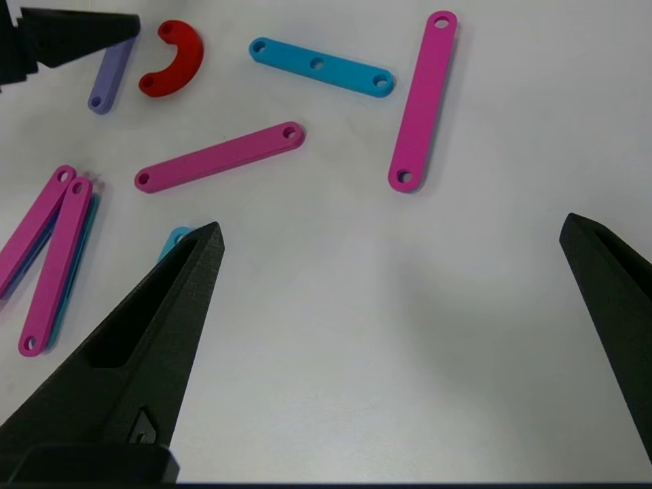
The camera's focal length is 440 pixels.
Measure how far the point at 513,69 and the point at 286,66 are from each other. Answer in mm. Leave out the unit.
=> 156
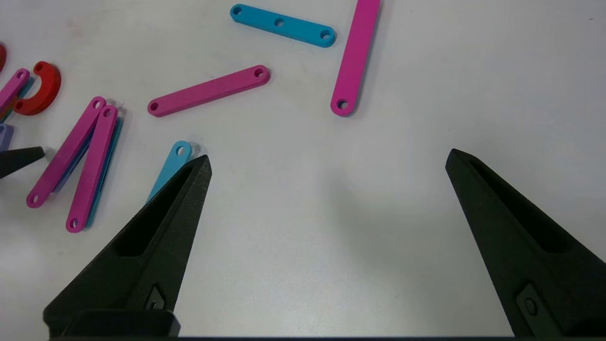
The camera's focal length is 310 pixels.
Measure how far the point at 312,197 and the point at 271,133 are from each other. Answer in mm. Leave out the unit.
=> 70
